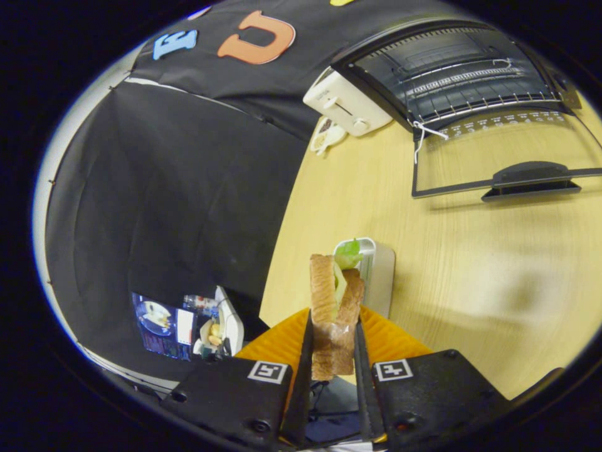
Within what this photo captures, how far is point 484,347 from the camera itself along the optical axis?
9.2 centimetres

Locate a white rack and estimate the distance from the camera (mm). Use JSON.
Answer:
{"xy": [375, 275], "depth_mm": 197}

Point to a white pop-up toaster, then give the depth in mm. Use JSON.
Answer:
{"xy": [345, 103], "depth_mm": 289}

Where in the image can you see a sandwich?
[335, 295]

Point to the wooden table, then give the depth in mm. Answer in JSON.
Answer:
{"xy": [480, 264], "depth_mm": 137}

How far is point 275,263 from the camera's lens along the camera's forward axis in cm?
54.4

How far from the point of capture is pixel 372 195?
1.040 ft

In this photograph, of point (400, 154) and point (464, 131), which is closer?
point (464, 131)

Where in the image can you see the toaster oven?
(459, 69)

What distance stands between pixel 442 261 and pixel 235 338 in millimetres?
741

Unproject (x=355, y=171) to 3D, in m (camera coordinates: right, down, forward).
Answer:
(0.104, -0.125, 0.386)

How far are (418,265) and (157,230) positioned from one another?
3.032 feet

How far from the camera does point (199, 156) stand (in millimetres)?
756

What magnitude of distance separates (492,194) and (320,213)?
335 millimetres

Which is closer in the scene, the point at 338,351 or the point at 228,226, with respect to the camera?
the point at 338,351

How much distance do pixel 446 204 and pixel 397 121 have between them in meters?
0.148

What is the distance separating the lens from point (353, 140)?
1.422ft

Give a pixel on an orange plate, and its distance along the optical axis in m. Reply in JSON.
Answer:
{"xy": [388, 339], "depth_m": 0.085}

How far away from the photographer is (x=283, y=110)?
2.470 ft

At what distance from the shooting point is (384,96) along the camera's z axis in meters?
0.192

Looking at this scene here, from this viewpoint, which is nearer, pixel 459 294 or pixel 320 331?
pixel 320 331

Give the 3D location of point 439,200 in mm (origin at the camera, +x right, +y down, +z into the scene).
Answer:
(165, -38, 206)

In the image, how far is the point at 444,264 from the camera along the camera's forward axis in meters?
0.172
